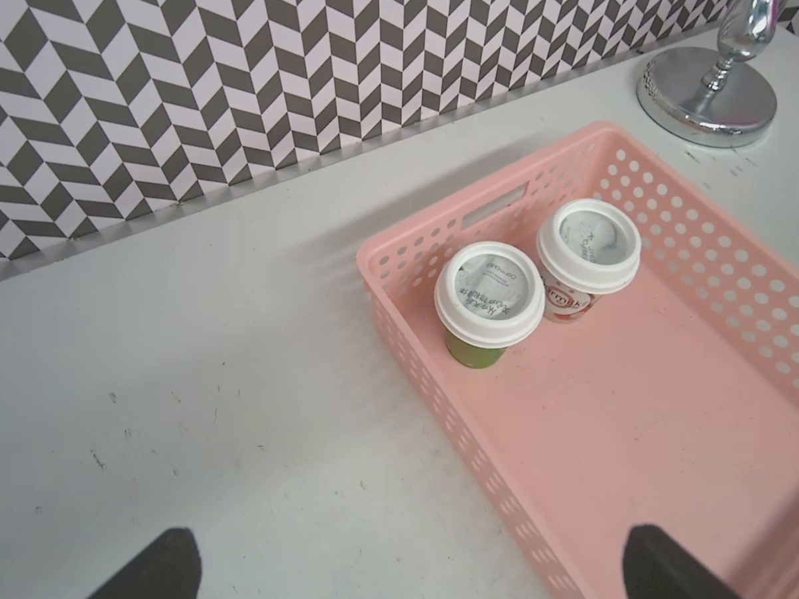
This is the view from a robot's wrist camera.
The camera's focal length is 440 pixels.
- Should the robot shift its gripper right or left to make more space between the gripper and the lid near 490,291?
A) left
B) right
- A)
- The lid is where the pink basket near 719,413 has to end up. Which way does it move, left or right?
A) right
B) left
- B)
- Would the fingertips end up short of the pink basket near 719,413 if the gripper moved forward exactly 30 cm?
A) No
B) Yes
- A)
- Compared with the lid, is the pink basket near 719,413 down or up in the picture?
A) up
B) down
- B)
